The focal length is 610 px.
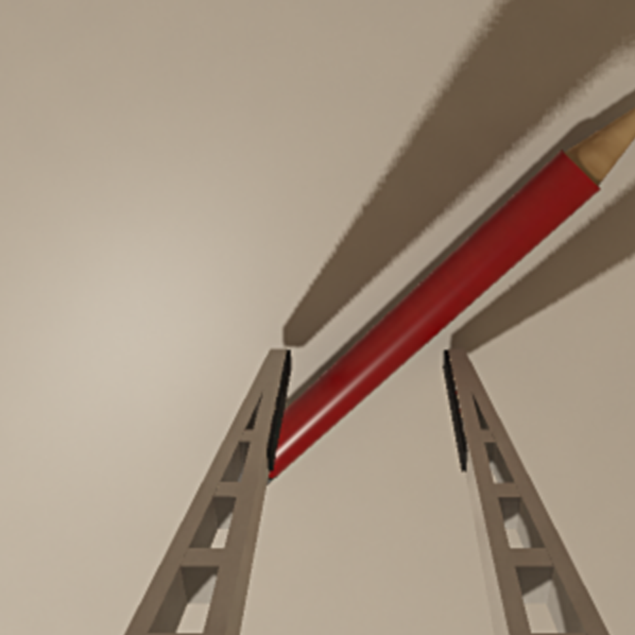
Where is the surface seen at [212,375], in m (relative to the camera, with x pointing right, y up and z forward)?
(-0.026, -0.014, 0.160)

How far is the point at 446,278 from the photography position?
5.04 inches

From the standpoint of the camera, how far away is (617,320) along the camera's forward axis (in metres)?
0.139

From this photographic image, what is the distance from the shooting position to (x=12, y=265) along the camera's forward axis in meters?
0.149

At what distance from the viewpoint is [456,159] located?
12.3 centimetres

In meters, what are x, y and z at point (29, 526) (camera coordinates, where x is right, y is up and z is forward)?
(-0.083, -0.059, 0.196)

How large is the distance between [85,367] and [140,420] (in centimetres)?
2.0

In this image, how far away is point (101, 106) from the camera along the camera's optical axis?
126 mm

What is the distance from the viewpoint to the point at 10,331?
0.159m

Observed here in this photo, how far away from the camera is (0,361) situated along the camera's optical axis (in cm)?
16.4

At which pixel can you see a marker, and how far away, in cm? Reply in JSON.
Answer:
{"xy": [460, 282], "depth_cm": 12.7}

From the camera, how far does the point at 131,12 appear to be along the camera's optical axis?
0.115 m
